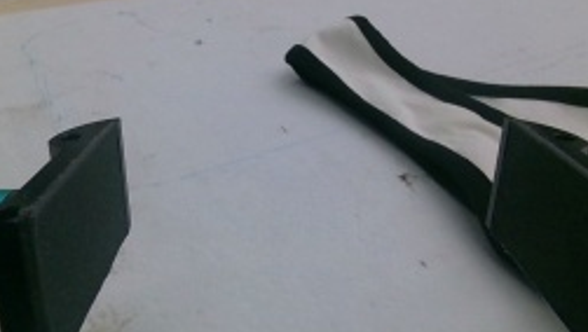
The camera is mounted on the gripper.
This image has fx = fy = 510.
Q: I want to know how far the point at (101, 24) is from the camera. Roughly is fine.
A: 31 cm
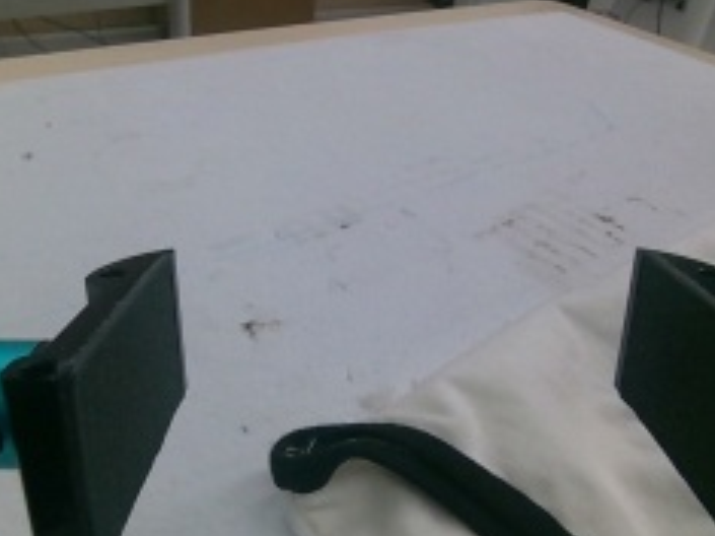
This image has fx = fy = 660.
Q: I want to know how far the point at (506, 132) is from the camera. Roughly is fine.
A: 38 cm
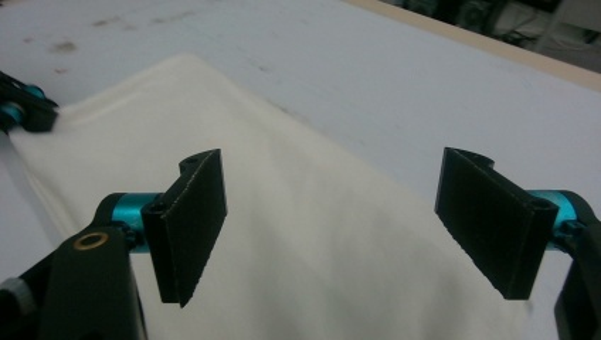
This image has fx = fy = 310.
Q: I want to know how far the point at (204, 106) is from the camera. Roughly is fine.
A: 27 cm
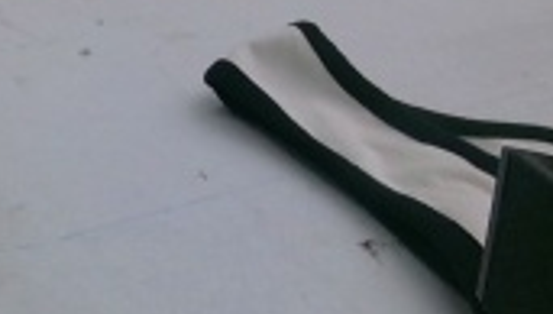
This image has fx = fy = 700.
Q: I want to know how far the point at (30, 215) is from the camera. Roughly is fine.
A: 20 cm
